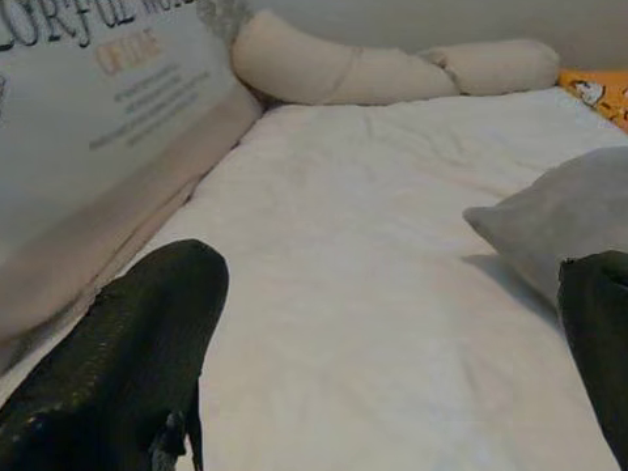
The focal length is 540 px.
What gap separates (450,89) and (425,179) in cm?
47.1

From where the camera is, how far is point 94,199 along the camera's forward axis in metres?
0.66

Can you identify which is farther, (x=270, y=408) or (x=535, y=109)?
(x=535, y=109)

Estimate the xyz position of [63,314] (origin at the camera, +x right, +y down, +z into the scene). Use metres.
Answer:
(-0.256, 0.081, 0.567)

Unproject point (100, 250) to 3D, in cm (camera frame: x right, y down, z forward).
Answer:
(-25.0, 1.8, 64.7)

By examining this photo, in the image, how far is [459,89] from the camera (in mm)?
1184

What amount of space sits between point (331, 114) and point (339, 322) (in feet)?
2.35

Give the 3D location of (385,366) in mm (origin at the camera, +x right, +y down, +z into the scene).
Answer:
(60, 111, 449)

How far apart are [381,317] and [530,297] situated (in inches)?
5.79

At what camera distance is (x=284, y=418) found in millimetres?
413

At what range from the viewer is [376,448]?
37.8 centimetres

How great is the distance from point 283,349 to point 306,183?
389 millimetres

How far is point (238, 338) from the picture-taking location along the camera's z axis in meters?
0.51

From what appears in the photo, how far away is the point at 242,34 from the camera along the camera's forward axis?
119.1 centimetres

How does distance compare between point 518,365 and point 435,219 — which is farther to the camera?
point 435,219

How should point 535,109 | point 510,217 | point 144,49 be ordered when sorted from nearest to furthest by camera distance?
1. point 510,217
2. point 144,49
3. point 535,109

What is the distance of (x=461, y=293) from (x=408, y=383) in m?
0.14

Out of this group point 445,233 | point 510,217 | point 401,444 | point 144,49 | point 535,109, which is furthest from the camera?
point 535,109

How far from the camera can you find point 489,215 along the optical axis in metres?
0.52

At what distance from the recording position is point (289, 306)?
0.54 meters

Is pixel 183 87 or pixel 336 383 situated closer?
pixel 336 383

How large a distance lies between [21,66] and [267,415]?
45.3 cm

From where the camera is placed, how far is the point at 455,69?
1183 mm
